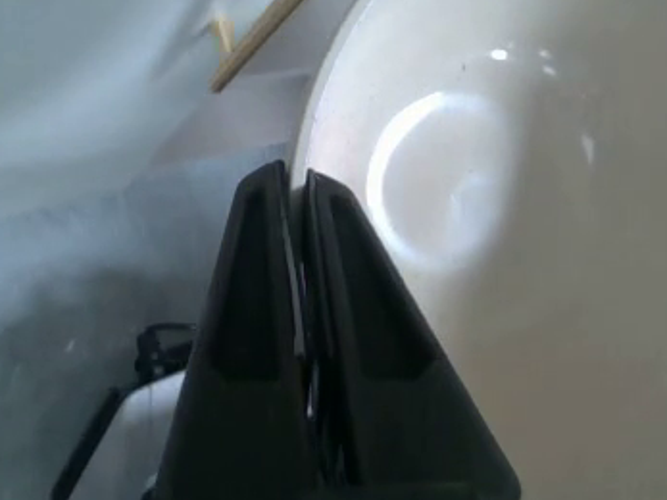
Q: Report the depth value at the bowl located at (596, 197). Measure in centimeters.
A: It's roughly 19.0 cm from the lens.
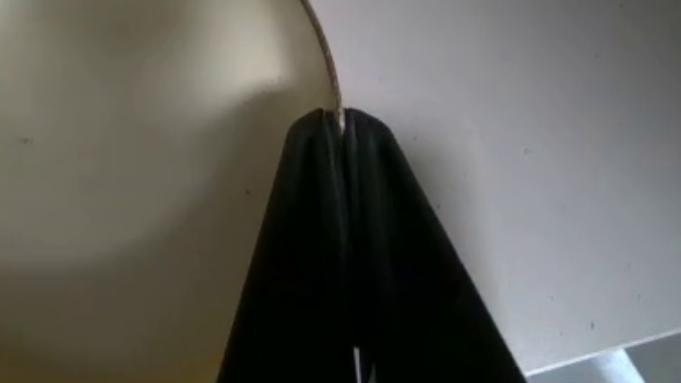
Q: Report the depth value at the small pale plate located at (45, 144). Measure in centimeters.
A: It's roughly 17.5 cm from the lens.
